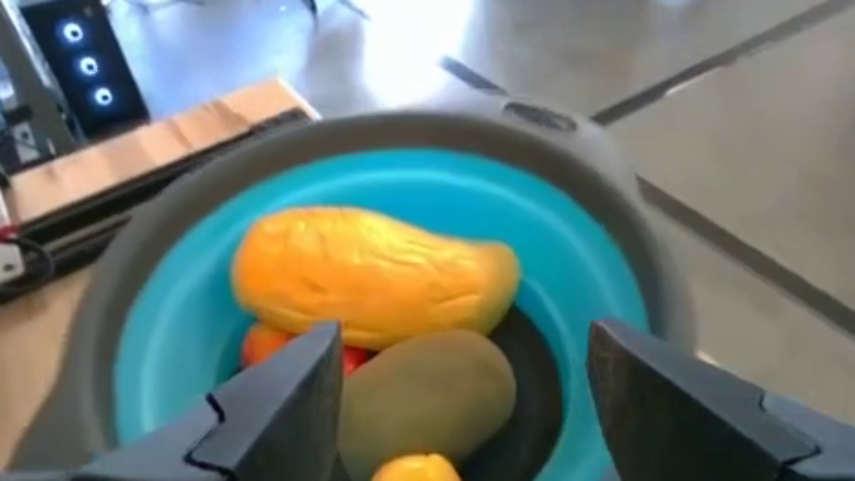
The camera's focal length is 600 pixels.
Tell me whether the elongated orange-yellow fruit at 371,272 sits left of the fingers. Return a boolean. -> true
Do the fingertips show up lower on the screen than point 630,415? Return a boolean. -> False.
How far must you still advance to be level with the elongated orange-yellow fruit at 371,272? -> Close to 118 mm.
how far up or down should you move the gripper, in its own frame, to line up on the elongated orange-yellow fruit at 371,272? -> The gripper should go 33 mm down.
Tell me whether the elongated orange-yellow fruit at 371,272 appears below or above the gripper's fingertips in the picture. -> The elongated orange-yellow fruit at 371,272 appears above the gripper's fingertips in the picture.
